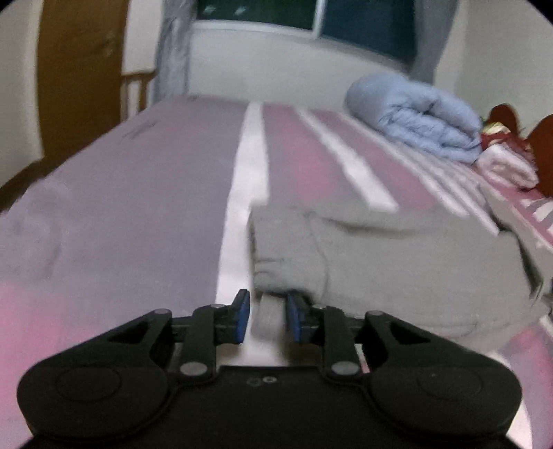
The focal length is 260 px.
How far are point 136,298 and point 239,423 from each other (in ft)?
0.578

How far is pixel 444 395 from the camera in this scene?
1.67 inches

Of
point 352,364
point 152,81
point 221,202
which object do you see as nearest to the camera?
point 352,364

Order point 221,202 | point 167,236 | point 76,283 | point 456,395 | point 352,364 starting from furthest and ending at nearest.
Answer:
point 221,202, point 167,236, point 76,283, point 352,364, point 456,395

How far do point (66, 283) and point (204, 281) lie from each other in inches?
5.27

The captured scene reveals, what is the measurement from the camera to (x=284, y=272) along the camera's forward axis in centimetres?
18.4

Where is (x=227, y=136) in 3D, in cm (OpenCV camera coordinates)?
(-10.3, -22.8, 55.0)

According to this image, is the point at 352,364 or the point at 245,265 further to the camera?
the point at 245,265

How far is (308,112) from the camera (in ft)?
3.189

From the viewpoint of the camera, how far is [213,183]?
0.355 m

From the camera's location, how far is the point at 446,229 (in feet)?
0.999

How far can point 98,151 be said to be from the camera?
1.370 feet

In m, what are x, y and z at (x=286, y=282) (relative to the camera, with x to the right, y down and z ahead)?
(0.010, 0.031, 0.176)

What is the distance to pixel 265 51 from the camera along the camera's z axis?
133.3 centimetres

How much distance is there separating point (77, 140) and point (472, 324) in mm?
2147

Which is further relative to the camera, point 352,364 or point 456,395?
point 352,364

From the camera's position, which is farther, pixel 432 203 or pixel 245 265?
pixel 432 203

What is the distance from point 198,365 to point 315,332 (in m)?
0.060

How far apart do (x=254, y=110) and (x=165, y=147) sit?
20.30 inches

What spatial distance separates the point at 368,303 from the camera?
195 millimetres

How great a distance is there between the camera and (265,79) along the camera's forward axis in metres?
1.437

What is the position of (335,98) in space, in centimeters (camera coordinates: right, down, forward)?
(43.1, -95.5, 155.9)

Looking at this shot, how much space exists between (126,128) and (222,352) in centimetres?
63.0
